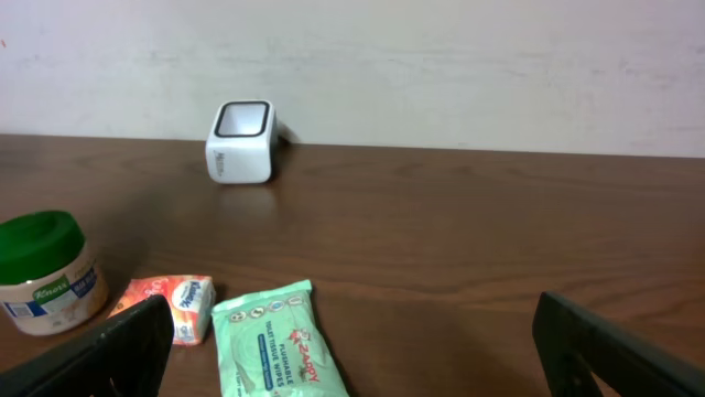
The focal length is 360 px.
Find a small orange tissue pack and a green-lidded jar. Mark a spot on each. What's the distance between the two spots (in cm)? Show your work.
Small orange tissue pack: pixel (187, 290), depth ~ 28.7 cm
Green-lidded jar: pixel (52, 282), depth ~ 27.0 cm
Difference in the image plane ~ 9.7 cm
Depth difference = 28.7 - 27.0 = 1.7 cm
Total distance = sqrt(difference in the image plane**2 + depth difference**2) = sqrt(9.7**2 + 1.7**2) = 9.8 cm
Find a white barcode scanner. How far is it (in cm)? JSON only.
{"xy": [240, 142], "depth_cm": 47.7}
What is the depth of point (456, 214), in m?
0.435
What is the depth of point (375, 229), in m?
0.411
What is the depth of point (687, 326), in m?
0.291
